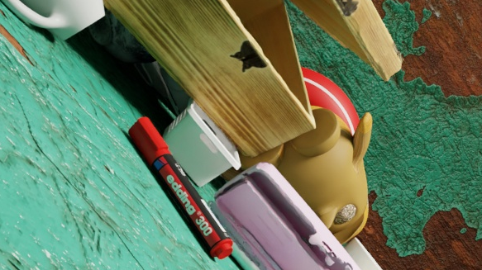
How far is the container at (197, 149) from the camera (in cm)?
83.0
